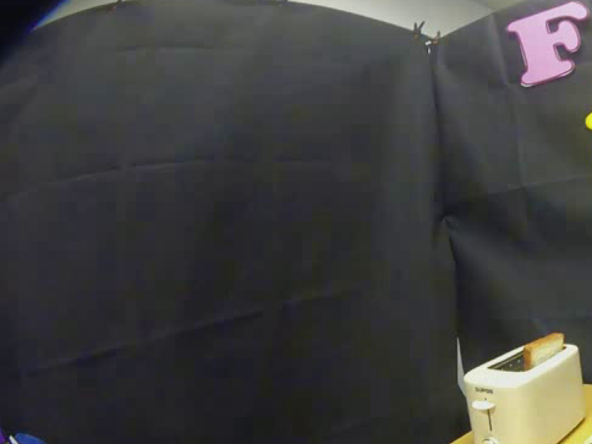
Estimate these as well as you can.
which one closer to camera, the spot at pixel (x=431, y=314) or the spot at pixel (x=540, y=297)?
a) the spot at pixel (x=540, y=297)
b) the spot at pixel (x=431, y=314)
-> a
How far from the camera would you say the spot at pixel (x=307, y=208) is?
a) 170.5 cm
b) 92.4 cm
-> b
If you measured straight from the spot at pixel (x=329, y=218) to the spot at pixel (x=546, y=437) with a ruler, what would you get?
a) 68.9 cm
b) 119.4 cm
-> a
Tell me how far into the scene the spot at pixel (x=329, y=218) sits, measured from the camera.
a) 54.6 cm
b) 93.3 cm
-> b
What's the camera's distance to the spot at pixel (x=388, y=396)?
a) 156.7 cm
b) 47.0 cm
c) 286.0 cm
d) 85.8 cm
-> d
